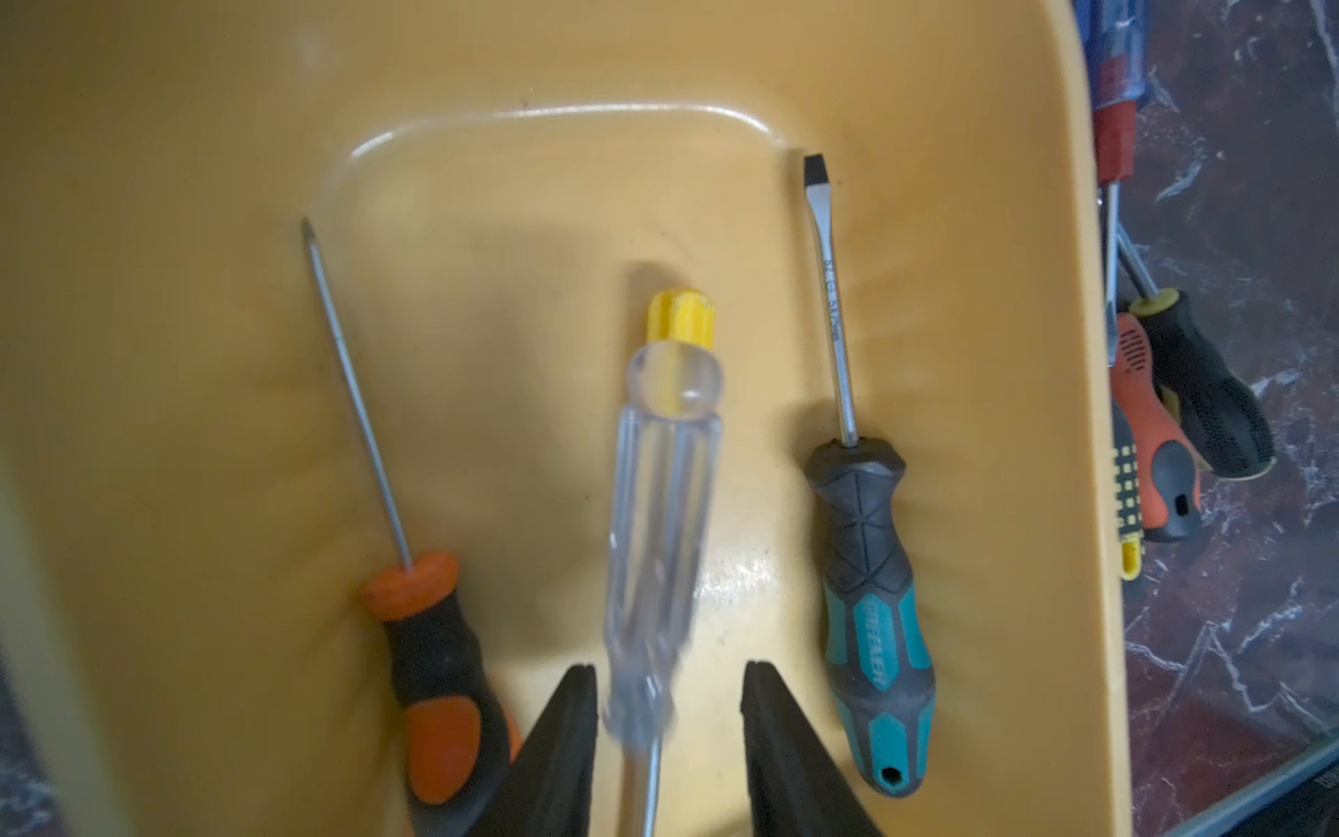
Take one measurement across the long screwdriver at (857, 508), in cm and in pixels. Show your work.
Real size ≈ 17.4 cm
Edges: (807, 156), (898, 796)
Size in pixels = √((898 − 807)² + (796 − 156)²) = 646 px
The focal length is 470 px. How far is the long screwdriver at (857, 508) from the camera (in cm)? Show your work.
Distance from the camera = focal length × real size / size in pixels = 470 × 17.4 / 646 = 12.7 cm
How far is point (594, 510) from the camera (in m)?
0.127
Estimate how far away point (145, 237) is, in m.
0.067
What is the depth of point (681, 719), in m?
0.139
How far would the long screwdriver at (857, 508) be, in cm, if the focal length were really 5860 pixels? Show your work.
Distance from the camera = focal length × real size / size in pixels = 5860 × 17.4 / 646 = 157.8 cm
